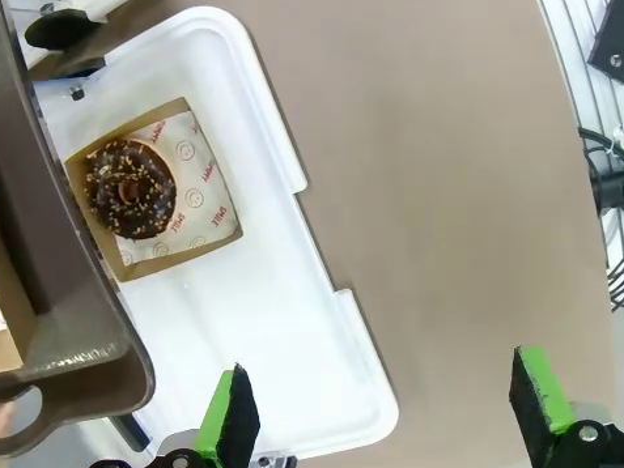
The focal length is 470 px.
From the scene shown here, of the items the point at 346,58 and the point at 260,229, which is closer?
the point at 346,58

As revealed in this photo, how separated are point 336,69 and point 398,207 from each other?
0.434 ft

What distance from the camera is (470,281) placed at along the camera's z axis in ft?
1.418

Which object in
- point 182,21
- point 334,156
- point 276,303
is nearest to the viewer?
point 182,21

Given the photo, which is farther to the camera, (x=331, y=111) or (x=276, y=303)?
(x=276, y=303)

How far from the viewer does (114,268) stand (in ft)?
1.425

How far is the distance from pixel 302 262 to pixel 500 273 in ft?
0.618

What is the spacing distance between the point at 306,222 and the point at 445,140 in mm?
142

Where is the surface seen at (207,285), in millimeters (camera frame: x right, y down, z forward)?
(-103, 50, 455)

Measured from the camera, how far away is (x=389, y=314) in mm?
451

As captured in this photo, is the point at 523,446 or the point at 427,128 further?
the point at 523,446

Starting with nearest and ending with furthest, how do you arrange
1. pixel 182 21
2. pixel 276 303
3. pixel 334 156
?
pixel 182 21, pixel 334 156, pixel 276 303

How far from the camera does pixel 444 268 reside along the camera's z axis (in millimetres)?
431

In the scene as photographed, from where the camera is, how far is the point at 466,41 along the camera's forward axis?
1.201 ft

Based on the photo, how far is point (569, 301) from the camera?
428 mm

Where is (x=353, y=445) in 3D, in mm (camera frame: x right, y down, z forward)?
(43, 229, 477)

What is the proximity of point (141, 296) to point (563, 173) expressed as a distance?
43.2 cm

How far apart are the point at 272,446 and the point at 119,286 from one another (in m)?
0.243

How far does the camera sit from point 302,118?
1.316 feet

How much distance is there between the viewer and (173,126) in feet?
1.311

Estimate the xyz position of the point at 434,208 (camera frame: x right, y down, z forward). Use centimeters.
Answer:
(11.0, -2.3, 41.4)

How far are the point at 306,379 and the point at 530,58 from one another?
0.378 meters

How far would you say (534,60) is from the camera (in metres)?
0.363
